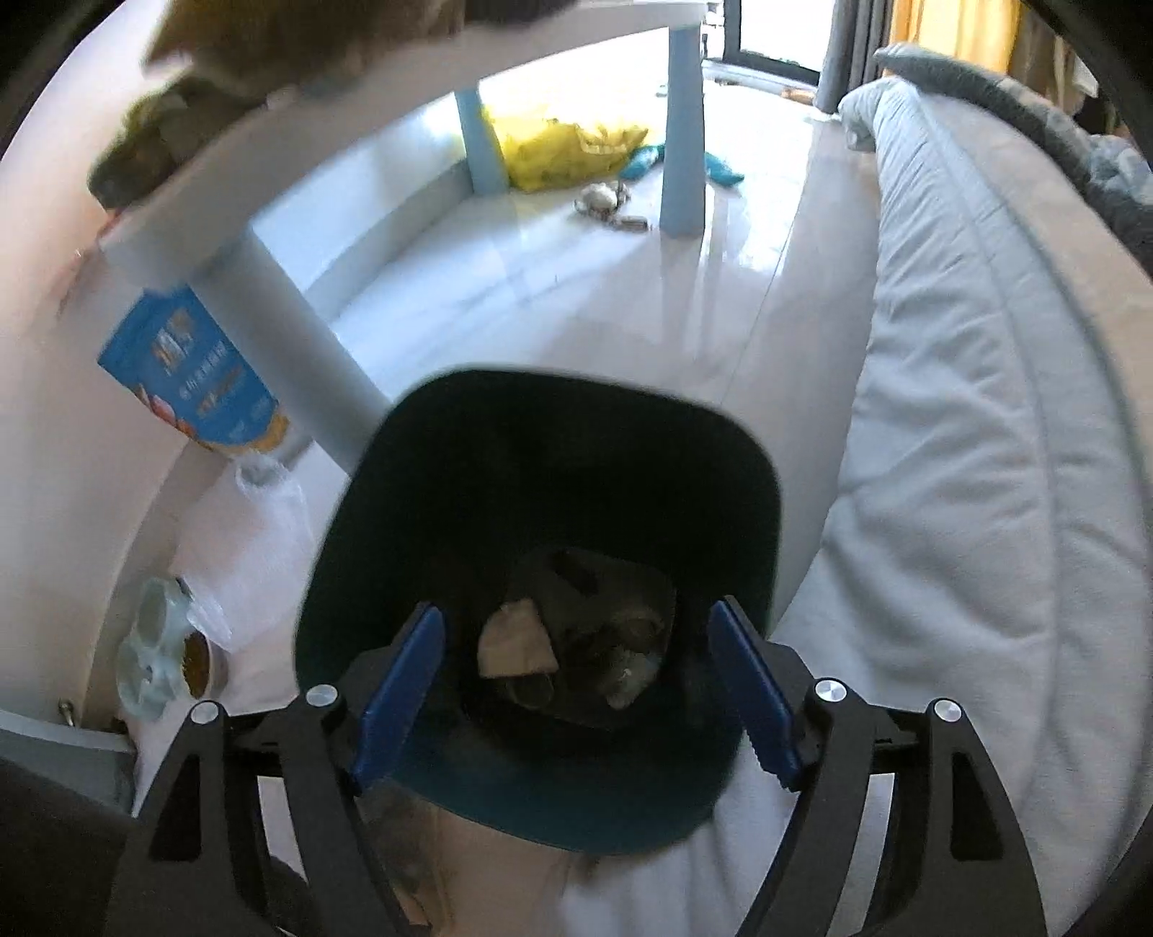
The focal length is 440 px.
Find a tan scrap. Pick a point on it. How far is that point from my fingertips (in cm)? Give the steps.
Where the fingertips would meet: pixel (578, 608), depth ~ 12.9 cm
Tan scrap: pixel (519, 642), depth ~ 40.5 cm
Ahead = object depth - fingertip depth = 40.5 - 12.9 = 27.6 cm
Right of the fingertips ~ -5.4 cm
Down from the fingertips ~ 11.4 cm
Total distance = sqrt(ahead**2 + right**2 + down**2) = sqrt(27.6**2 + (-5.4)**2 + 11.4**2) = 30.3 cm
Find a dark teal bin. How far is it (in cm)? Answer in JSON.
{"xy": [505, 489], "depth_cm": 34.4}
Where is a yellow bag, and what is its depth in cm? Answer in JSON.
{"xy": [563, 143], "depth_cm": 71.5}
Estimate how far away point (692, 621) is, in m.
0.396
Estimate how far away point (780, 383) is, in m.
0.542
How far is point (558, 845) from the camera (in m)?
0.136
